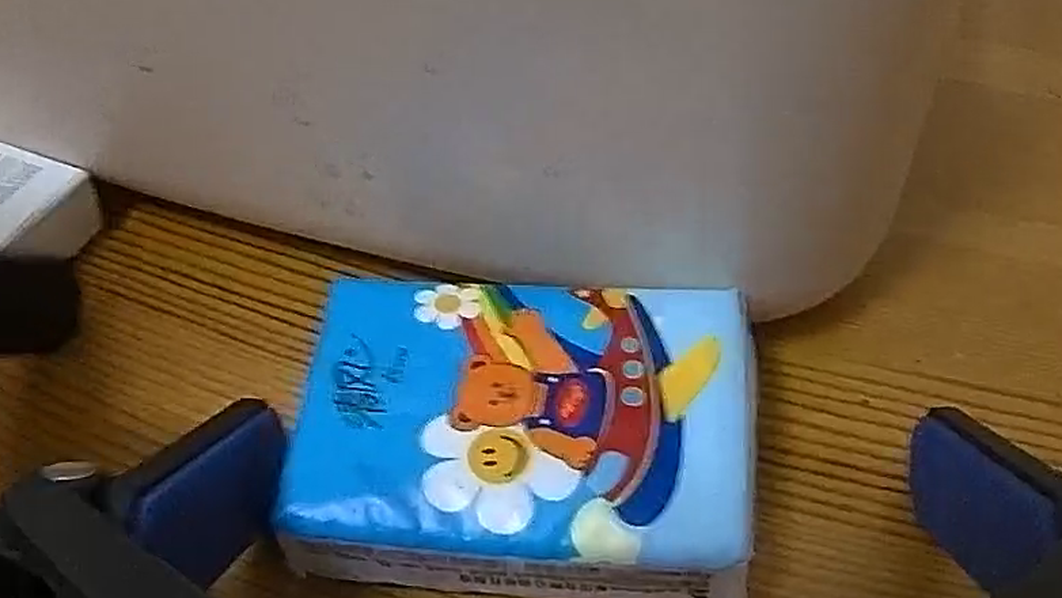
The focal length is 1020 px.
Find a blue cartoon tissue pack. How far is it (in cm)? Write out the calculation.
Position in the image: (526, 441)
Edge pixels: (297, 416), (752, 454)
Apparent span = sqrt((752 - 297)**2 + (454 - 416)**2) = 457 px
Real span ~ 5.9 cm
Depth = focal length * real span / apparent span = 1020 * 5.9 / 457 = 13.2 cm
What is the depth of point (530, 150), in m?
0.15
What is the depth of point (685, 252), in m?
0.16
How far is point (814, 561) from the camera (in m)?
0.14
